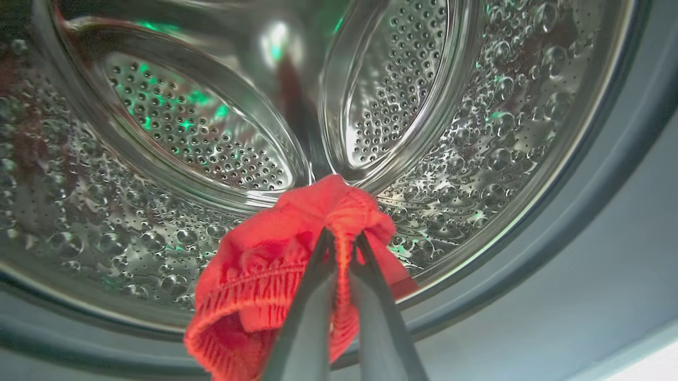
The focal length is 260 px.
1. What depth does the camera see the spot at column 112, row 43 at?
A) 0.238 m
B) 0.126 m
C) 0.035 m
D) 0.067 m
A
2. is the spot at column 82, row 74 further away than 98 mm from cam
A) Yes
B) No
A
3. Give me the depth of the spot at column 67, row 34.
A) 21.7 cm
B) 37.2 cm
A
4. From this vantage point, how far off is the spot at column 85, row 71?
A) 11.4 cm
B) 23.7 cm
B
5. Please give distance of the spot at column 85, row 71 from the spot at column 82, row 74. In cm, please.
0.4 cm.
